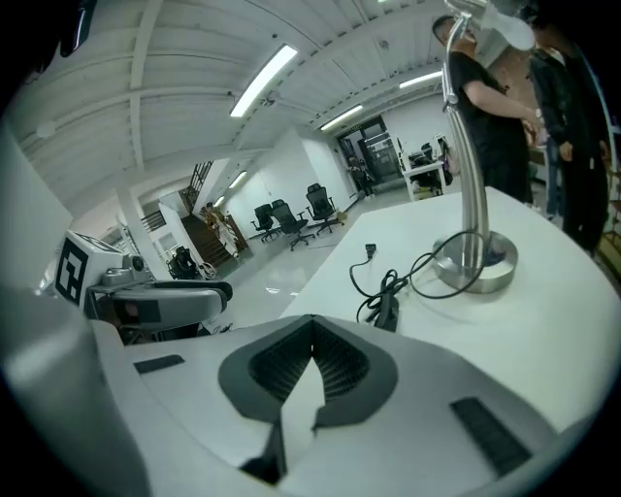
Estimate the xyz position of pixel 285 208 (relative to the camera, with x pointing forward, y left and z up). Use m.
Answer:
(3.296, 0.631, 0.846)

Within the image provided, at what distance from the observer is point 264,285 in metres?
2.361

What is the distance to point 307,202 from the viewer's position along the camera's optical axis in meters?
3.909

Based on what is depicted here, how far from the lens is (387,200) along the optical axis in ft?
11.922

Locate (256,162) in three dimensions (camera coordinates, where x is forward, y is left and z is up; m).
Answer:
(3.984, 1.727, 2.518)

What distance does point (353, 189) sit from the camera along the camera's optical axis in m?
5.014

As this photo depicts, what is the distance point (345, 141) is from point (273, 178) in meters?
2.870

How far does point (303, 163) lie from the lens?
3425 millimetres

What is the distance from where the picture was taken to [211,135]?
2018 mm

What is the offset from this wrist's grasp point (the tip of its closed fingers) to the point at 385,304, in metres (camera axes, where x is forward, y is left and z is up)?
(0.070, -0.104, -0.027)

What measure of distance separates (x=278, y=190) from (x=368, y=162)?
319.3 cm

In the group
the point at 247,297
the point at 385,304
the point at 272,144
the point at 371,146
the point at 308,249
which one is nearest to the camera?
the point at 385,304

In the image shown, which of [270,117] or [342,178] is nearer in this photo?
[270,117]

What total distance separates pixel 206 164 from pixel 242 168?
1167mm

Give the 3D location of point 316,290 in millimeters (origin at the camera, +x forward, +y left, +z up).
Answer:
(319, -8, -103)

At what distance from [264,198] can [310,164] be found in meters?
1.945

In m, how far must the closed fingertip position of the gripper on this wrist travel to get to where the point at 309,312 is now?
0.178

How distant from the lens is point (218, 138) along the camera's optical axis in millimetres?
2244

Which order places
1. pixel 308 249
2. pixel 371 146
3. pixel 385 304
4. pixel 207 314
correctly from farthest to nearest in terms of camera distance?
pixel 371 146 → pixel 308 249 → pixel 385 304 → pixel 207 314

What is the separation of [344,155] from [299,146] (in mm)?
2229

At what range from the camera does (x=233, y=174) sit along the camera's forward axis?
4227 mm

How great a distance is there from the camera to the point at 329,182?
12.693ft

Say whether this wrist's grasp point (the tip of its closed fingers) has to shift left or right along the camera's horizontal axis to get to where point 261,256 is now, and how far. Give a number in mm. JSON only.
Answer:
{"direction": "left", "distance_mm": 1369}

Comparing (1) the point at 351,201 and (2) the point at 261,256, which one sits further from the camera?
(1) the point at 351,201

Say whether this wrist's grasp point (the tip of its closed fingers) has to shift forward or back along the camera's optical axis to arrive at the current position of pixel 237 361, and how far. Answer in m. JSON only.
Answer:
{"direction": "back", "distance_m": 0.062}

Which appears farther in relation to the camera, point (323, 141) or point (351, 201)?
point (351, 201)

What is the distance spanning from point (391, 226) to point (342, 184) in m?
4.395
